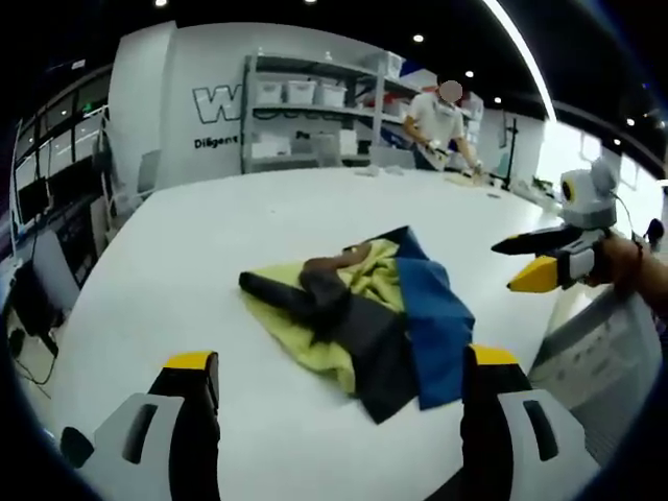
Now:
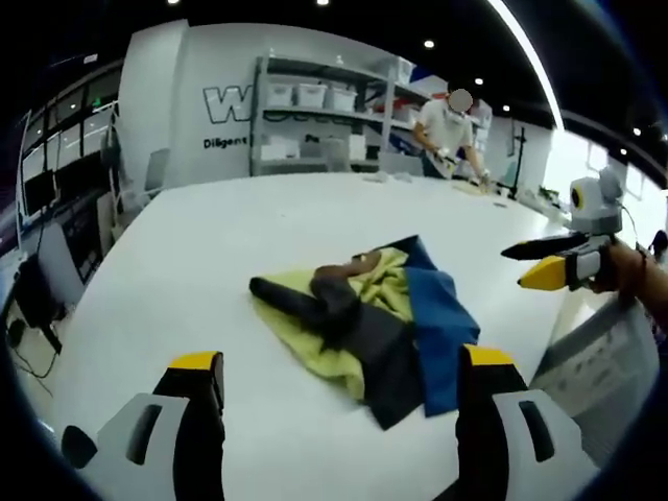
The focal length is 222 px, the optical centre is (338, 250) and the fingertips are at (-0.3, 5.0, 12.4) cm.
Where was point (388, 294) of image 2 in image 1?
[379, 285]
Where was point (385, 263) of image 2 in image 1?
[376, 254]
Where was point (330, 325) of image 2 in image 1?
[319, 317]
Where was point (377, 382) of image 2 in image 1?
[368, 374]
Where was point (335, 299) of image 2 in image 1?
[323, 291]
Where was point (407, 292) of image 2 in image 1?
[398, 283]
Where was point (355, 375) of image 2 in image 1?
[345, 367]
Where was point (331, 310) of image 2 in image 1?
[320, 302]
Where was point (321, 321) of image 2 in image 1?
[310, 314]
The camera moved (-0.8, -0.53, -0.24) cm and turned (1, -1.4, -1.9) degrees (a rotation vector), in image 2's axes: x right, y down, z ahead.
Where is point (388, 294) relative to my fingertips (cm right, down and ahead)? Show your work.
In image 1: (379, 285)
Lens distortion: small
Corrected for the turn = (379, 285) rotated by (-1, 1.4, 1.9) degrees = (384, 291)
Disparity in x = 384 - 388 = -4 px, too small to triangulate
Depth by eye: about 27.9 cm
Right of the camera: about 6.5 cm
Down from the camera: about 5.8 cm
From the fingertips = (right, down, depth) - fingertips = (6.5, 5.8, 27.9) - (-0.3, 5.0, 12.4) = (6.8, 0.8, 15.5) cm
Between the fingers? no
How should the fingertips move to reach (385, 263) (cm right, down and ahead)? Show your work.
In image 1: (376, 254)
Lens distortion: small
Corrected for the turn = (376, 254) rotated by (-1, 1.4, 1.9) degrees = (381, 259)
Disparity in x = 381 - 385 = -4 px, too small to triangulate
Depth by eye: about 32.9 cm
Right of the camera: about 7.1 cm
Down from the camera: about 2.0 cm
From the fingertips = (right, down, depth) - fingertips = (7.1, 2.0, 32.9) - (-0.3, 5.0, 12.4) = (7.4, -3.0, 20.5) cm
Between the fingers? no
